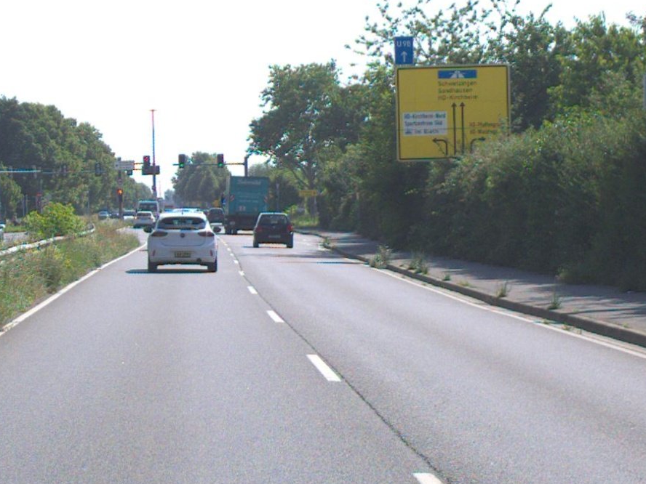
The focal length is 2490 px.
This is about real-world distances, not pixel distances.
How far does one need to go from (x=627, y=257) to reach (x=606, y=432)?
30.1 metres

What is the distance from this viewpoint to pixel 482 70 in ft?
260

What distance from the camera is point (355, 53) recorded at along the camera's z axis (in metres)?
79.5

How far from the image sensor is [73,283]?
45557 millimetres

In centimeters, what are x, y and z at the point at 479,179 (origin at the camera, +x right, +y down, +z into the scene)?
(457, -183, 7313)

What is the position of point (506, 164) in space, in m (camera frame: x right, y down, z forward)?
(4.83, -2.02, 65.79)

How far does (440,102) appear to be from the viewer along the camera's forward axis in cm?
7940

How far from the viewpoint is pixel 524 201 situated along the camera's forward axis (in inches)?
2360

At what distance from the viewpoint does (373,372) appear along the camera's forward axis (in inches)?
958

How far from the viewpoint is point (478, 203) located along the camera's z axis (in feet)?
243

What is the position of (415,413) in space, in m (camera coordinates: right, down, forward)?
(0.72, 1.33, 19.54)

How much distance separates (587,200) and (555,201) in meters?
3.25

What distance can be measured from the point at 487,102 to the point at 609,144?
2718 cm

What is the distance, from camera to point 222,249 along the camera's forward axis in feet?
195

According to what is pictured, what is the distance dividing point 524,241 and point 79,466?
4592 cm

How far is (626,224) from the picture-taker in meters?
48.5
